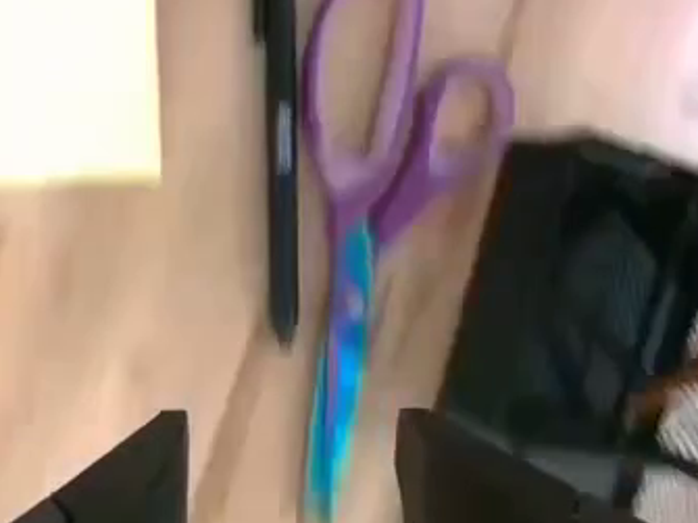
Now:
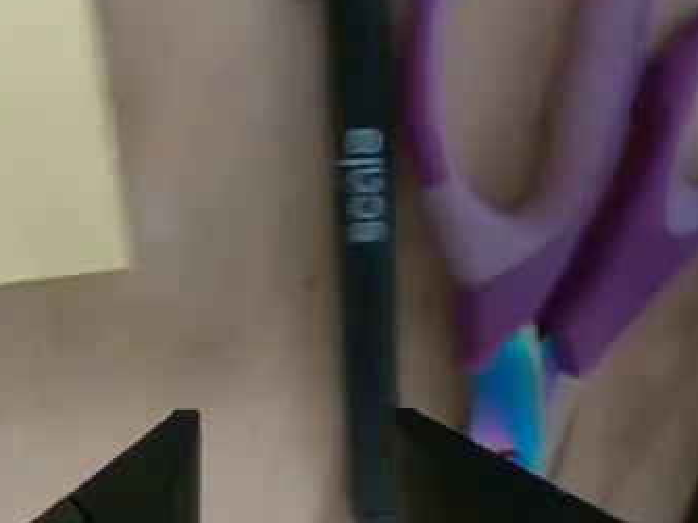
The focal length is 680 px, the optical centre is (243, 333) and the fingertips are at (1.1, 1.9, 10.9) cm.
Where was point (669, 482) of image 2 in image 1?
[441, 322]
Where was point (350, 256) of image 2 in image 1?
[276, 177]
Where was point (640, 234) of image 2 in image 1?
[415, 175]
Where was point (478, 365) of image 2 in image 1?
[339, 240]
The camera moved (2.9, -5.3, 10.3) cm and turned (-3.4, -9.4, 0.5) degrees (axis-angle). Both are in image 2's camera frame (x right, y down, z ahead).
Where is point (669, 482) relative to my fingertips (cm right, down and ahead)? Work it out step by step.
In image 1: (441, 322)
Lens distortion: small
Corrected for the turn = (441, 322) rotated by (3.4, 9.4, -0.5) degrees = (570, 277)
Shift in y = 277 - 482 = -205 px
Pixels from centre = 277 - 333 = -56 px
Depth = (focal length * move down - pixels from centre * move ahead) / shift = (680 * (-5.3) - (-56) * 10.3) / (-205) = (-3604 - (-576.8)) / (-205) = -3027.2 / (-205) = 14.8 cm
Right of the camera = (x - centre x) * depth / focal length = (669 - 243) * 14.8 / 680 = 9.3 cm
Down from the camera = (y - centre y) * depth / focal length = (482 - 333) * 14.8 / 680 = 3.2 cm
From the fingertips = (right, down, depth) - fingertips = (9.3, 3.2, 14.8) - (1.1, 1.9, 10.9) = (8.2, 1.3, 3.9) cm
Between the fingers? no
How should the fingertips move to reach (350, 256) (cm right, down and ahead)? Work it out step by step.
In image 1: (276, 177)
Lens distortion: small
Corrected for the turn = (276, 177) rotated by (3.4, 9.4, -0.5) degrees = (390, 129)
Shift in y = 129 - 256 = -127 px
Pixels from centre = 129 - 333 = -204 px
Depth = (focal length * move down - pixels from centre * move ahead) / shift = (680 * (-5.3) - (-204) * 10.3) / (-127) = (-3604 - (-2101.2)) / (-127) = -1502.8 / (-127) = 11.8 cm
Right of the camera = (x - centre x) * depth / focal length = (350 - 243) * 11.8 / 680 = 1.9 cm
Down from the camera = (y - centre y) * depth / focal length = (256 - 333) * 11.8 / 680 = -1.3 cm
From the fingertips = (right, down, depth) - fingertips = (1.9, -1.3, 11.8) - (1.1, 1.9, 10.9) = (0.8, -3.2, 0.9) cm
Between the fingers? no
